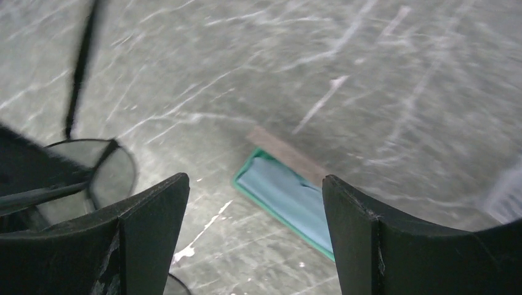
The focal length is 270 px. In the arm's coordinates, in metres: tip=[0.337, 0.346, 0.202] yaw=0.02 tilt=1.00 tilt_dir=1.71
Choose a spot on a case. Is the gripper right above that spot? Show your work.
Case: pixel (289, 191)
Where the gripper would land: (290, 179)
Offset right in the picture ~ -0.001 m
Offset up in the picture ~ -0.014 m
Picture right, in the arm's axes = (cos(yaw), sin(yaw)) = (cos(0.02), sin(0.02)) = (1.000, 0.020)
Picture up, in the arm's axes = (-sin(yaw), cos(yaw)) = (-0.020, 1.000)
Move = offset right * picture right + offset up * picture up = -0.001 * (1.000, 0.020) + (-0.014) * (-0.020, 1.000) = (-0.001, -0.014) m
Goal = tip + move = (0.337, 0.346) + (-0.001, -0.014) = (0.336, 0.332) m
Distance to move = sqrt((-0.001)**2 + (-0.014)**2) = 0.014 m
Lined up (within 0.02 m)? 0.014 < 0.02, so yes
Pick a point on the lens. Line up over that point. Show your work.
Lens: pixel (99, 173)
Where the gripper would land: (290, 179)
Offset right in the picture ~ -0.092 m
Offset up in the picture ~ 0.004 m
Picture right, in the arm's axes = (cos(yaw), sin(yaw)) = (cos(0.02), sin(0.02)) = (1.000, 0.020)
Picture up, in the arm's axes = (-sin(yaw), cos(yaw)) = (-0.020, 1.000)
Move = offset right * picture right + offset up * picture up = -0.092 * (1.000, 0.020) + 0.004 * (-0.020, 1.000) = (-0.092, 0.002) m
Goal = tip + move = (0.337, 0.346) + (-0.092, 0.002) = (0.245, 0.348) m
Distance to move = sqrt((-0.092)**2 + 0.002**2) = 0.092 m
Lined up already (within 0.02 m)? 0.092 >= 0.02, so no
